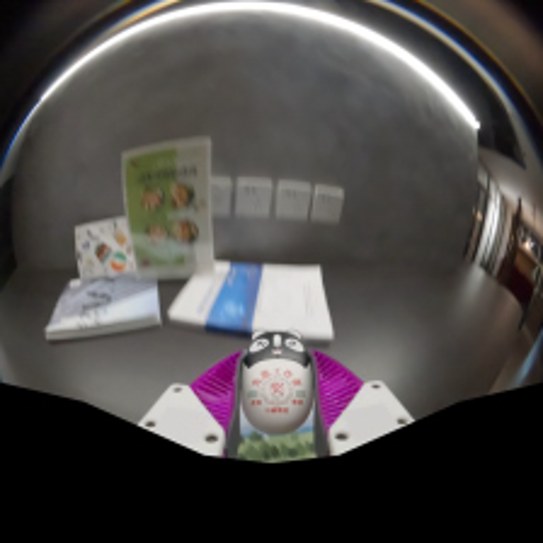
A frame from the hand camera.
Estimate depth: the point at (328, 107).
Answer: 42.6 cm
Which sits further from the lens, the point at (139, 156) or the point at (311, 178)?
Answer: the point at (311, 178)
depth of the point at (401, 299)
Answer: 50.9 cm
